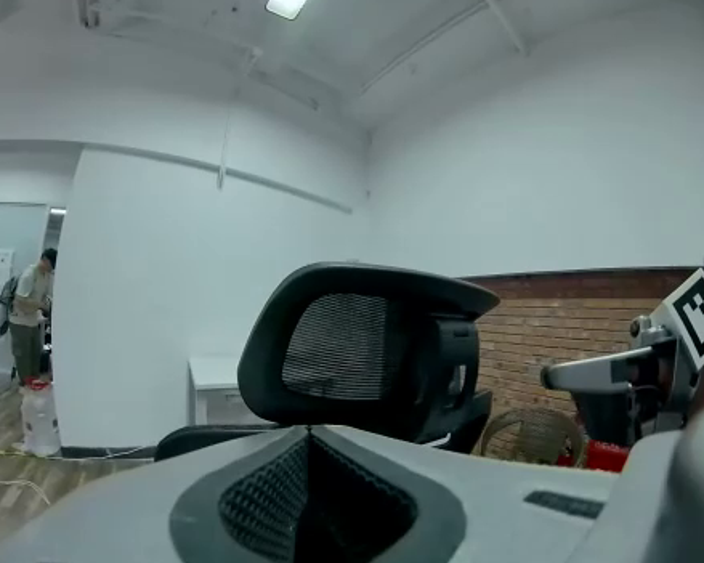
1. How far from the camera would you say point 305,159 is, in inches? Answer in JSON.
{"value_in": 82}
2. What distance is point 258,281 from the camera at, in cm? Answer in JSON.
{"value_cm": 175}
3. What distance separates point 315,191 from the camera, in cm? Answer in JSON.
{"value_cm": 213}
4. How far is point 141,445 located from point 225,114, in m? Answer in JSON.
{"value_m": 2.62}
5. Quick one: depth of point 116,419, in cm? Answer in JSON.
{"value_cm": 97}
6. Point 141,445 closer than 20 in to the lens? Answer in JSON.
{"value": false}
